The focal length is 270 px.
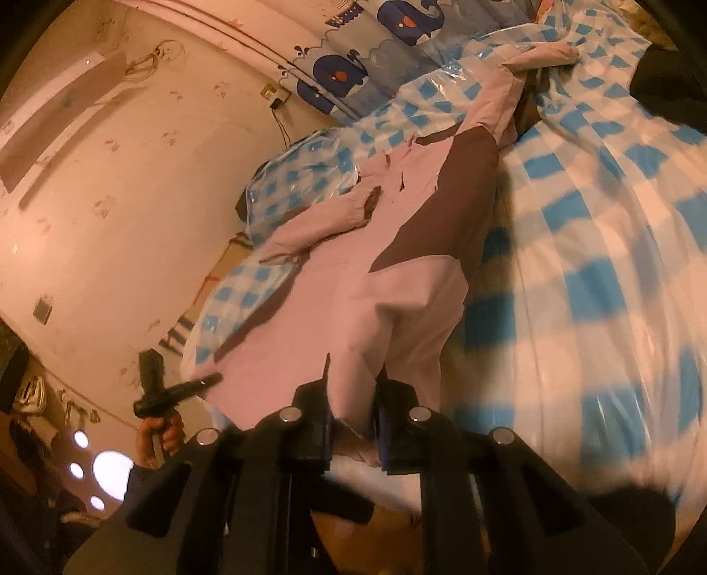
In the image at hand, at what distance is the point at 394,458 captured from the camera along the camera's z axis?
0.219 feet

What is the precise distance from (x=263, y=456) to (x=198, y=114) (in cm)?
169.7

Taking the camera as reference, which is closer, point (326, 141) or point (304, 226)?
point (304, 226)

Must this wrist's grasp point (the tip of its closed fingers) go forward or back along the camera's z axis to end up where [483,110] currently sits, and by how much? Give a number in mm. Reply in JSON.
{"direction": "forward", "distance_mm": 199}

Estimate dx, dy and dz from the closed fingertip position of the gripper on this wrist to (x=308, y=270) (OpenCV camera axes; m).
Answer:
(-0.101, -0.087, 0.432)

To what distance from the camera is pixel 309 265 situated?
0.579 meters

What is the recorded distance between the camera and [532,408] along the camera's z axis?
15.2cm

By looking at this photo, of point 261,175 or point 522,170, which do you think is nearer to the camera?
point 522,170

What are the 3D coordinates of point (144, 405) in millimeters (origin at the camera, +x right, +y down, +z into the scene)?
(-319, 168, 293)

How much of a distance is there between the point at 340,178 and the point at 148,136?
109.0 cm

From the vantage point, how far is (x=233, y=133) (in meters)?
1.213

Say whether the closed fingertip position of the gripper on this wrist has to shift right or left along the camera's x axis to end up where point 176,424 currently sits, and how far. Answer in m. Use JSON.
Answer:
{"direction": "left", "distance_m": 0.293}

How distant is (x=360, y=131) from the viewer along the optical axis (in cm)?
81.4

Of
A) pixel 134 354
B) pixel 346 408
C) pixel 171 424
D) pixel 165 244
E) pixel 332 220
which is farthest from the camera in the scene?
pixel 165 244

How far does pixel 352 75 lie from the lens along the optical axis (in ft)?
2.869

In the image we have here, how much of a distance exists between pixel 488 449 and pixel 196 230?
124.6 cm

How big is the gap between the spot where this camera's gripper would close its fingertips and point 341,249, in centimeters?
41.3

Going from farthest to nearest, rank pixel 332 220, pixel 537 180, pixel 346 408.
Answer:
1. pixel 332 220
2. pixel 537 180
3. pixel 346 408

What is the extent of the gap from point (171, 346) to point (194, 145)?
0.996 m

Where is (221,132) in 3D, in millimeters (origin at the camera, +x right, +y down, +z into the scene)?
(-739, -886, 1164)

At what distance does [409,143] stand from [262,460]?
0.663m

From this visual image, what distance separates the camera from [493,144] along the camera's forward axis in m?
0.304

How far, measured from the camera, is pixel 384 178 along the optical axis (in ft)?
1.928

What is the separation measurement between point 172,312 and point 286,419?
3.498ft

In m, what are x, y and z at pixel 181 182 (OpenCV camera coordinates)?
(-0.816, -0.524, 1.006)

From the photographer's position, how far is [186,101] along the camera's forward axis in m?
1.032

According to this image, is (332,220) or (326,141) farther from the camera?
(326,141)
